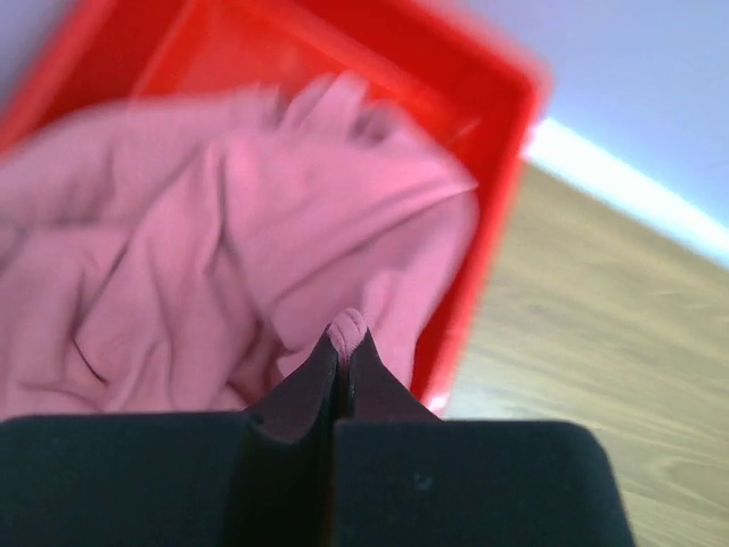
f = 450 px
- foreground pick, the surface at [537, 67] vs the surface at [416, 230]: the surface at [416, 230]
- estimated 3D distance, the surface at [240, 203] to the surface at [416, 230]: 96 mm
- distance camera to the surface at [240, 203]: 239 mm
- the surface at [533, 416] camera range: 393 mm
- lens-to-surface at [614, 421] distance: 419 mm
